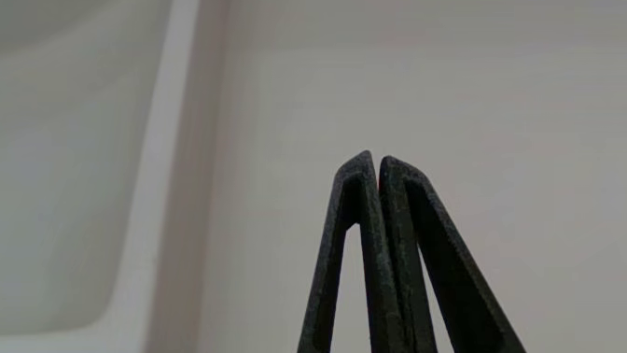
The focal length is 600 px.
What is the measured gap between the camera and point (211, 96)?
34.5cm

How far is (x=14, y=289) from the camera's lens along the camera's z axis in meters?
0.336

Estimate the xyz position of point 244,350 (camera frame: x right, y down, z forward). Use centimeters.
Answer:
(-3.1, 7.8, 26.6)

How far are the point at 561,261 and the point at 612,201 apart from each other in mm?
50

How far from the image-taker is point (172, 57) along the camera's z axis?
312 mm

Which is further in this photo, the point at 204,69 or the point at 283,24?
the point at 283,24

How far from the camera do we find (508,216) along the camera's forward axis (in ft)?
0.990

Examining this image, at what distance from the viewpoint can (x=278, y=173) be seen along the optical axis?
327mm

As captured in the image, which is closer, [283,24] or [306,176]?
[306,176]

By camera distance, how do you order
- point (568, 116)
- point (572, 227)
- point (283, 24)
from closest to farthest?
point (572, 227)
point (568, 116)
point (283, 24)

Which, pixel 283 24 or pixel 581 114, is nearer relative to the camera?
pixel 581 114

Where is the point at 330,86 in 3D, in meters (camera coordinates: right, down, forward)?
(0.011, -0.054, 0.367)

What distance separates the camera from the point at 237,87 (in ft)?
1.213

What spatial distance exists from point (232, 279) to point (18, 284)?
13.7 cm

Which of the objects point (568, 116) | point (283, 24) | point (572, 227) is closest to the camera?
point (572, 227)

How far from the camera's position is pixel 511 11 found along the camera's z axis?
40.3 centimetres

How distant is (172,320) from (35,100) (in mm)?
260

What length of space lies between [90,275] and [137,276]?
0.360 ft

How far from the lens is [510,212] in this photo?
0.995 ft

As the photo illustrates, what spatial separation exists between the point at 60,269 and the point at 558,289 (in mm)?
265

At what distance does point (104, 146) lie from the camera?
0.378m

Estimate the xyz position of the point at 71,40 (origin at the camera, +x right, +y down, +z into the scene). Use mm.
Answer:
(-179, -100, 453)

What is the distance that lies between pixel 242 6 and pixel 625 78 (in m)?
0.254
